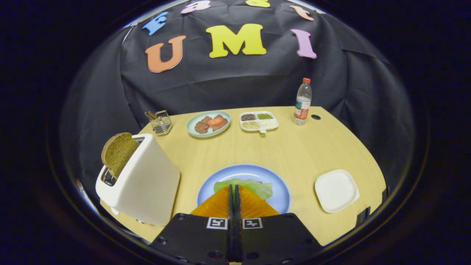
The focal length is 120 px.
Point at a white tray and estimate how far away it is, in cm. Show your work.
Pixel: (269, 124)
Endpoints: (239, 122), (278, 122)
Apparent span = 278 - 239 = 39 px
Physical span ≈ 16.6 cm
Depth = focal length * physical span / apparent span = 120 * 16.6 / 39 = 51.1 cm
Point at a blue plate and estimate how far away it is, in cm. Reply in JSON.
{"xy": [244, 171], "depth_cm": 29.1}
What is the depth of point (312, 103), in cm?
75.7
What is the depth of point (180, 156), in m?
0.367
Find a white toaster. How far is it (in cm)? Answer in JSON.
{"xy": [154, 191], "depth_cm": 16.1}
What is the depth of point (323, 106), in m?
0.753
